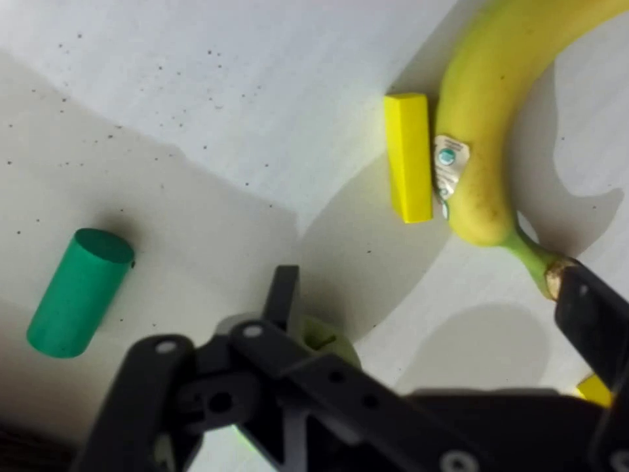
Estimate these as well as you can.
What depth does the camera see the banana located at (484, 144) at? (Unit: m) 0.221 m
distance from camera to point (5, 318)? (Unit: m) 0.264 m
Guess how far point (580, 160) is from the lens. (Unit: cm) 26.1 cm
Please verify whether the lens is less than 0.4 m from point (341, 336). yes
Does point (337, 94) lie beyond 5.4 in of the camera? yes
